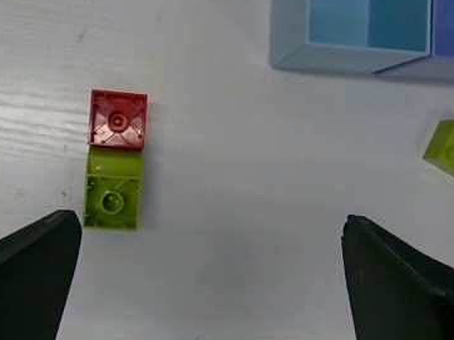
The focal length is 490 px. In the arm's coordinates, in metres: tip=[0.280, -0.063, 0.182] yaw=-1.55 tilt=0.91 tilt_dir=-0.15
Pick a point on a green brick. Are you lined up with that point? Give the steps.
Green brick: pixel (452, 139)
Spot straight below the gripper: (158, 197)
Error right in the picture ~ 0.199 m
Error up in the picture ~ 0.040 m
Picture right, in the arm's axes = (cos(yaw), sin(yaw)) = (cos(-1.55), sin(-1.55)) = (0.021, -1.000)
Picture up, in the arm's axes = (-sin(yaw), cos(yaw)) = (1.000, 0.021)
Move = error right * picture right + error up * picture up = 0.199 * (0.021, -1.000) + 0.040 * (1.000, 0.021) = (0.044, -0.198) m
Target = tip + move = (0.280, -0.063) + (0.044, -0.198) = (0.324, -0.261) m
Length of the move = sqrt(0.044**2 + (-0.198)**2) = 0.203 m
Lined up (within 0.02 m)? 0.203 >= 0.02, so no
